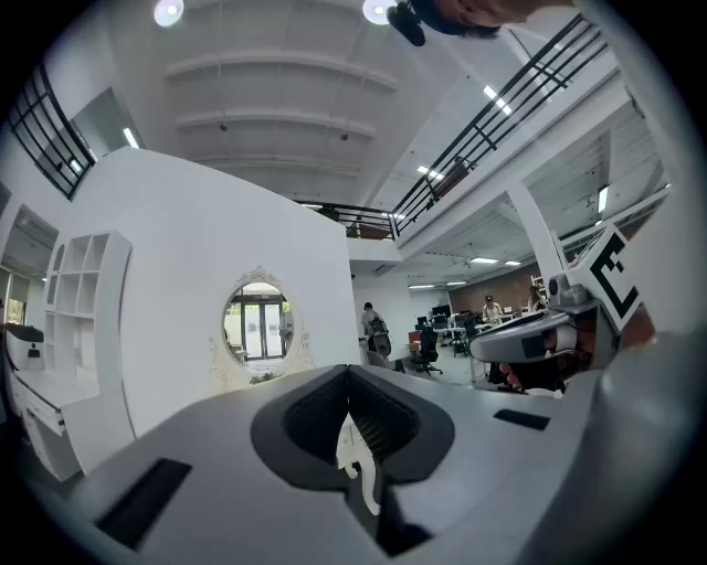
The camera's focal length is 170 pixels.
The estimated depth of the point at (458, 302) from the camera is 5.87 meters.
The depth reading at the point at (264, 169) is 4.32 meters.
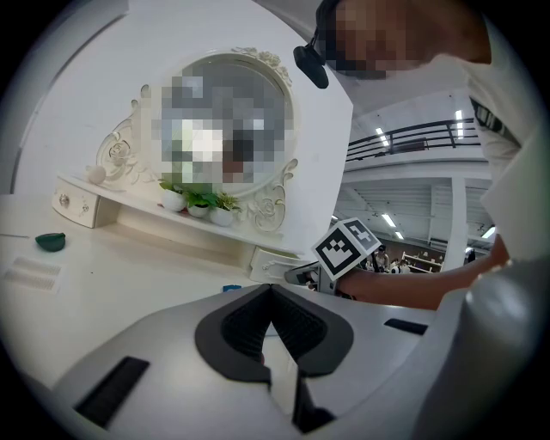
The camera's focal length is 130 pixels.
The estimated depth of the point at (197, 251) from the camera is 0.32 meters.
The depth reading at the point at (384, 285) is 0.14 meters.
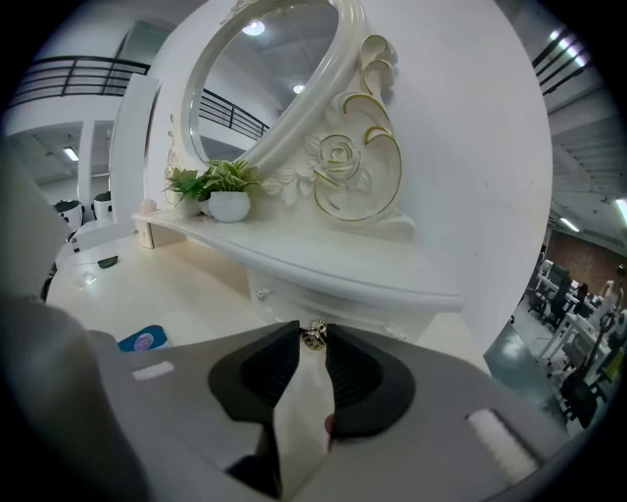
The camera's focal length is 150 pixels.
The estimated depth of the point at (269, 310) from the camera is 0.14 meters.
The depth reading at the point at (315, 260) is 0.11 meters.
